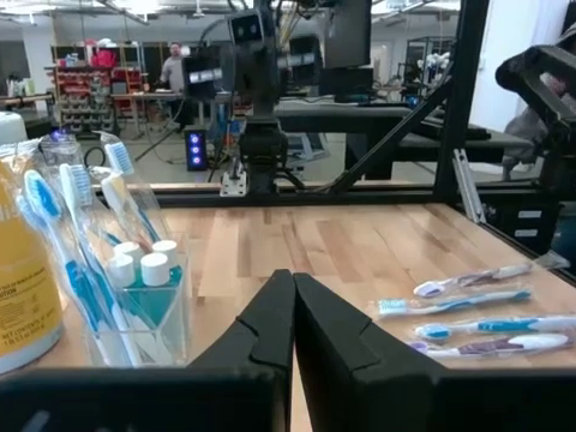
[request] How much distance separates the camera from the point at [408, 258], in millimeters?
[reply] 545mm.
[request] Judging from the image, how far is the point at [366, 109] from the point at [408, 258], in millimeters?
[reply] 620mm.
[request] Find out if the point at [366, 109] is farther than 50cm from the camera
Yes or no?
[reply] Yes.
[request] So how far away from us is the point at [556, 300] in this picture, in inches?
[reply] 17.8in.
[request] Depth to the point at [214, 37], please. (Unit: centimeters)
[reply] 49.4cm.
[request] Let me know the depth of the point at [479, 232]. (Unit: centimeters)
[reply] 64.0cm.
